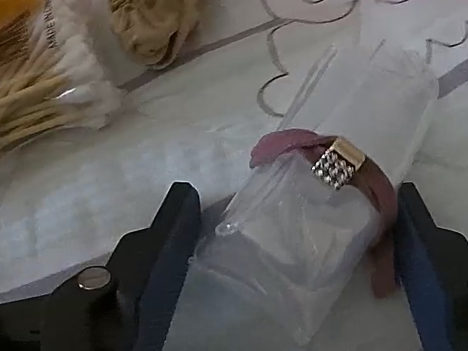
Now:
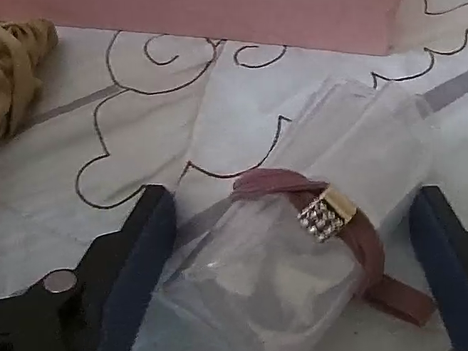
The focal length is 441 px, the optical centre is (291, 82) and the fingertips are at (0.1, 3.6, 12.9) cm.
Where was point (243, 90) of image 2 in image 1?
[392, 19]
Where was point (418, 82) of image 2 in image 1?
out of view
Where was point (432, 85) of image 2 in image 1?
out of view
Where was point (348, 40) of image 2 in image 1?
out of view
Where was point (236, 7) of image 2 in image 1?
out of view
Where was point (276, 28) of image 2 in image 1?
out of view
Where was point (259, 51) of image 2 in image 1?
out of view
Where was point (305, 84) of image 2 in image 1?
[439, 16]
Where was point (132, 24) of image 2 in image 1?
out of view
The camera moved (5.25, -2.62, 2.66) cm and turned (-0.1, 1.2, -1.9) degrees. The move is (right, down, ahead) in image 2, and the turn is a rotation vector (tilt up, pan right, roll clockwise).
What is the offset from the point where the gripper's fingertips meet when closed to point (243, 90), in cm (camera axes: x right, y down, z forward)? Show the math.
Match in image 1: (392, 19)
Lens distortion: small
With the camera's turn undone = (392, 19) rotated by (0.1, -1.2, 1.9) degrees = (384, 22)
Parallax in x = 384 − 243 = 141 px
Pixels from centre = 384 − 291 = 93 px
Depth = (focal length × move right − pixels from centre × move ahead) ÷ parallax = (441 × 5.25 − 93 × 2.66) ÷ 141 = (2315.25 − 247.38) ÷ 141 = 2067.87 ÷ 141 = 14.7 cm
Right of the camera = (x − centre x) × depth ÷ focal length = (243 − 291) × 14.7 ÷ 441 = -1.6 cm
Down from the camera = (y − centre y) × depth ÷ focal length = (90 − 82) × 14.7 ÷ 441 = 0.3 cm
From the fingertips = (right, down, depth) − fingertips = (-1.6, 0.3, 14.7) − (0.1, 3.6, 12.9) = (-1.7, -3.3, 1.8) cm
Would closing now pinch that exact spot? no
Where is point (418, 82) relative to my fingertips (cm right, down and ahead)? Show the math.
Match in image 1: out of view, so can't triangulate
Depth ≈ 14.5 cm
Right of the camera = (x − centre x) × depth ÷ focal length = (418 − 291) × 14.5 ÷ 441 = 4.2 cm
Down from the camera = (y − centre y) × depth ÷ focal length = (82 − 82) × 14.5 ÷ 441 = 0.0 cm
From the fingertips = (right, down, depth) − fingertips = (4.2, 0.0, 14.5) − (0.1, 3.6, 12.9) = (4.1, -3.6, 1.6) cm
Would closing now pinch that exact spot? no
